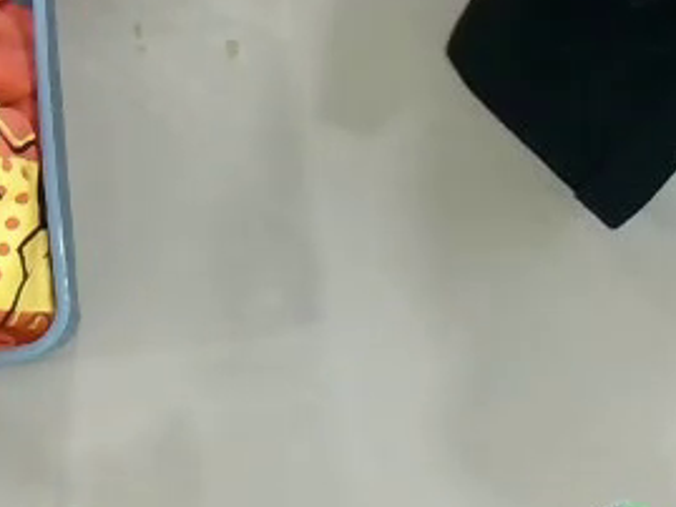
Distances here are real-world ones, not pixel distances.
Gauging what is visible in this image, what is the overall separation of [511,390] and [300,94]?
22.0 cm

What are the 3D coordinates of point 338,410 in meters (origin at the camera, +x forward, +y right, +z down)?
(0.520, 0.000, 0.091)

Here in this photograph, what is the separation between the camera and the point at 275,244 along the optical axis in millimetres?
527

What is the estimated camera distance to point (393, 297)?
53.4 centimetres

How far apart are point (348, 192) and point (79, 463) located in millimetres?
223

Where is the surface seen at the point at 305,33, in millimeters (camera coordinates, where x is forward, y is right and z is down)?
(548, -20, -136)

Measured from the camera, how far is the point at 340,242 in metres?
0.534

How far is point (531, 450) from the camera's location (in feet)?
1.757

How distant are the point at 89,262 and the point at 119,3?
0.160 metres

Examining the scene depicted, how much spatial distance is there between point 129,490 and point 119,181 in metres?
0.178

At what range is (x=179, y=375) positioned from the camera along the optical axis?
50.8 centimetres

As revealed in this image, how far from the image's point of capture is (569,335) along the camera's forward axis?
549 mm

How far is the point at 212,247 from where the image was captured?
1.710ft

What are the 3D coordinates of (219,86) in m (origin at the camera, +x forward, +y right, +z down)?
(0.535, -0.071, -0.100)

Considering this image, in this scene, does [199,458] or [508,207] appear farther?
[508,207]

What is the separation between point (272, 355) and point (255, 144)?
12.5 centimetres

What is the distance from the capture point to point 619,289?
559mm

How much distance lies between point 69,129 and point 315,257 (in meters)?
0.164

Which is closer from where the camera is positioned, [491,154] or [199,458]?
[199,458]

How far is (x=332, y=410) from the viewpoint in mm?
520
